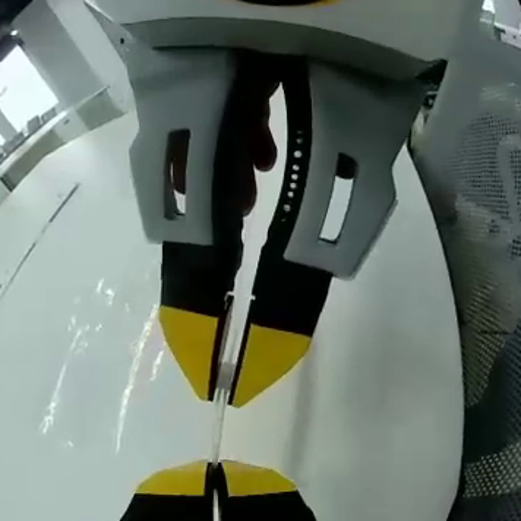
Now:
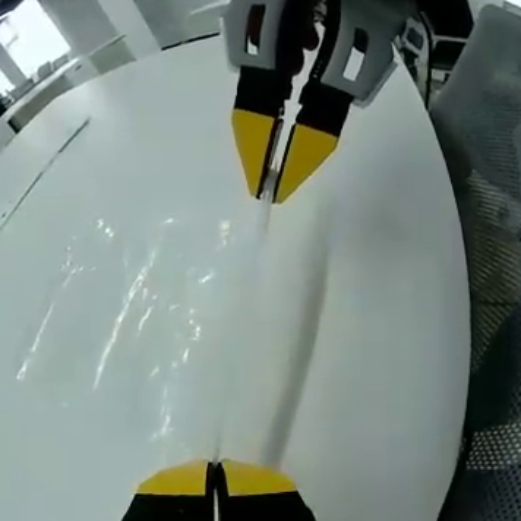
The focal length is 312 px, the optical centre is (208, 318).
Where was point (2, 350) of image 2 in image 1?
[8, 429]
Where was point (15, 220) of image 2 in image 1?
[12, 291]
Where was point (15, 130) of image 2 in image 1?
[8, 189]
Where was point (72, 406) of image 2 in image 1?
[82, 490]
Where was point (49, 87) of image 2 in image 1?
[39, 141]
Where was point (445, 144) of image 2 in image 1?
[436, 184]
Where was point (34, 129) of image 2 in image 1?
[26, 189]
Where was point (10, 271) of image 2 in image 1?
[10, 347]
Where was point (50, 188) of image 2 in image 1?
[44, 258]
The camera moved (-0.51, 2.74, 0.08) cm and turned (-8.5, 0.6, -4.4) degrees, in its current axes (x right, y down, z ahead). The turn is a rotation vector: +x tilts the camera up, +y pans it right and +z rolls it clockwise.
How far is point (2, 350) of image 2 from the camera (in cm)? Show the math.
Same point in image 1: (8, 429)
Lens distortion: too large to triangulate
Depth ≈ 27.6 cm
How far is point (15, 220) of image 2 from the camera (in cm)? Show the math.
Same point in image 1: (12, 291)
Lens distortion: too large to triangulate
Depth ≈ 41.6 cm
